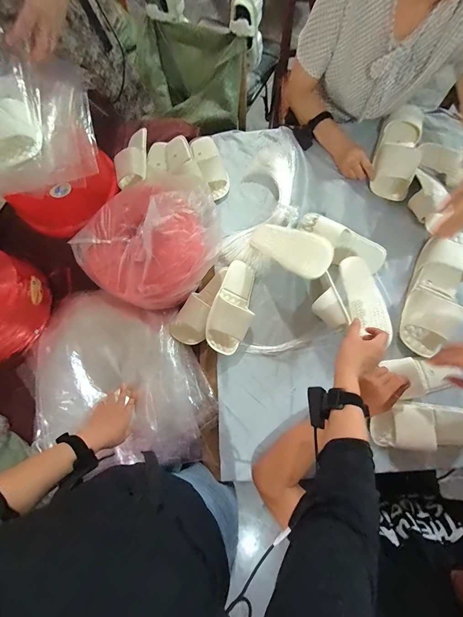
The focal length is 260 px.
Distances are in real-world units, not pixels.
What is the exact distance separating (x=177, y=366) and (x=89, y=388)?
0.692 ft

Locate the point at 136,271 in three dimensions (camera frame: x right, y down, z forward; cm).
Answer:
(-20.6, -8.1, 56.8)

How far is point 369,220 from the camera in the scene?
2.356 feet

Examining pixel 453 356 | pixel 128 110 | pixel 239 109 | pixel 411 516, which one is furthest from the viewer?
pixel 239 109

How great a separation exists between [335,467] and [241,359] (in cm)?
33.3

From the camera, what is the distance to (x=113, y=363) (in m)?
0.660

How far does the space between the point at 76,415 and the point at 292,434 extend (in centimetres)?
48.8

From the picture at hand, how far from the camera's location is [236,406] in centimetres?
65.0

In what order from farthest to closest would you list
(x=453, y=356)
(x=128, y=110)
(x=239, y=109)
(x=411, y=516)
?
(x=239, y=109) > (x=128, y=110) > (x=411, y=516) > (x=453, y=356)

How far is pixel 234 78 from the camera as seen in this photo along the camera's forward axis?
3.051ft

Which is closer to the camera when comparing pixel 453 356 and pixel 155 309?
pixel 453 356

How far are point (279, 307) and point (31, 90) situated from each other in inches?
26.53

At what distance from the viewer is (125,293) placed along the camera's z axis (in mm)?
568

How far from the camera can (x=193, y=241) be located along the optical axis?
567 millimetres

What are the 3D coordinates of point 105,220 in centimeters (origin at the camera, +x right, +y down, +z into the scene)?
(-29.4, -20.7, 61.4)

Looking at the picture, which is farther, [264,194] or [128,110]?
[128,110]

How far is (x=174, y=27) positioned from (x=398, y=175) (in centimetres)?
98.7

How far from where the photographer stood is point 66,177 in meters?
0.507

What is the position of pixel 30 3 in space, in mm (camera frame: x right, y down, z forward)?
(-348, -528, 454)

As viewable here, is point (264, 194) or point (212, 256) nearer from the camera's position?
point (212, 256)

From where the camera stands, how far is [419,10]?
1.879ft

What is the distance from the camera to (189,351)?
0.657m

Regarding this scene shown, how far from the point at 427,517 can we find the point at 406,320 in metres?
0.471
